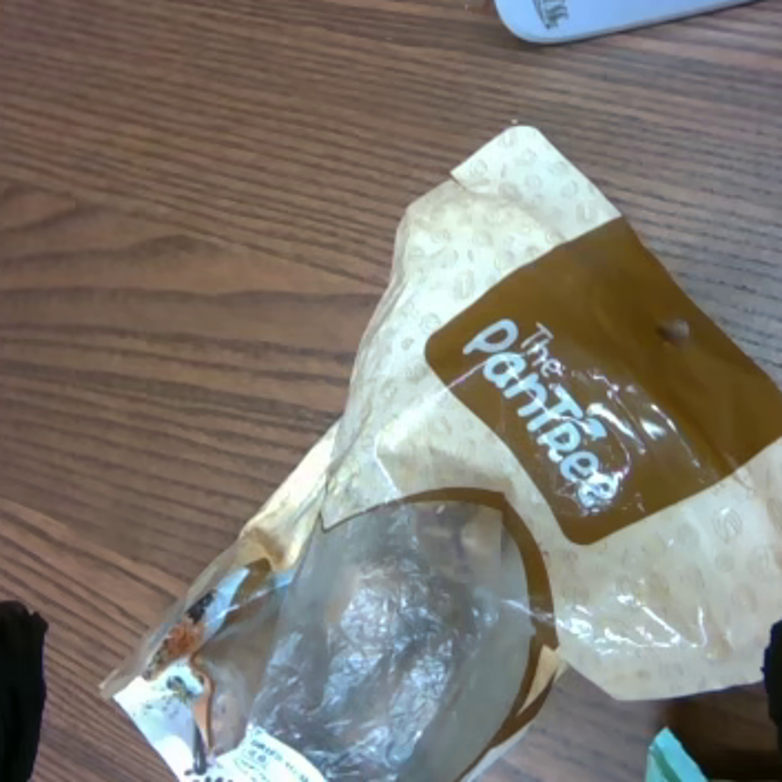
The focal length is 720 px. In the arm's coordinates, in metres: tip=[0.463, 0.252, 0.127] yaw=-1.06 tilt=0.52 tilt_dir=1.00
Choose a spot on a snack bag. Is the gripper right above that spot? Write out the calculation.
Snack bag: pixel (566, 503)
Spot straight below the gripper: (516, 531)
Error right in the image ≈ 0.012 m
Error up in the image ≈ 0.008 m
Image right, in the arm's axes = (cos(yaw), sin(yaw)) = (cos(-1.06), sin(-1.06)) = (0.489, -0.872)
Image up, in the arm's axes = (-sin(yaw), cos(yaw)) = (0.872, 0.489)
Move = error right × image right + error up × image up = 0.012 × (0.489, -0.872) + 0.008 × (0.872, 0.489) = (0.013, -0.007) m
New position = tip + move = (0.463, 0.252) + (0.013, -0.007) = (0.476, 0.245) m
Distance to move = √(0.013² + (-0.007)²) = 0.015 m
Lined up (within 0.02 m)? 0.015 < 0.02, so yes
